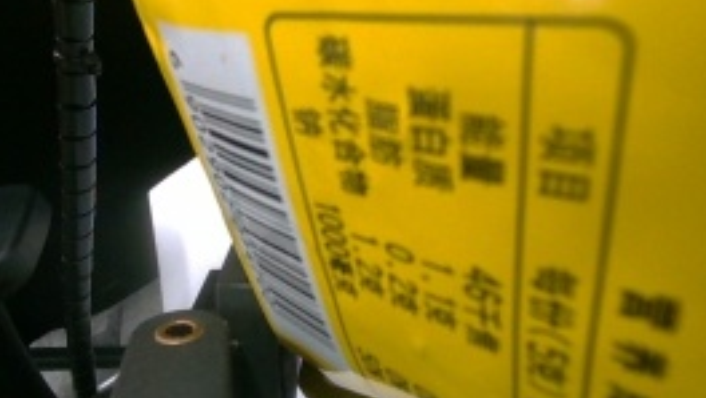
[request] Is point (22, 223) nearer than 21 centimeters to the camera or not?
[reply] no
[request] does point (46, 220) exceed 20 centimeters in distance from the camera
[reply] yes
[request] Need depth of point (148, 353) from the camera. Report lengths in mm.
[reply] Around 76 millimeters.
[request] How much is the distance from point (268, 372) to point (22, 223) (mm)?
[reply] 227 millimeters
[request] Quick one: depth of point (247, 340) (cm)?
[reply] Its depth is about 8.6 centimeters.
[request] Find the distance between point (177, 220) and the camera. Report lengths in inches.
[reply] Point (177, 220) sits about 14.6 inches away.
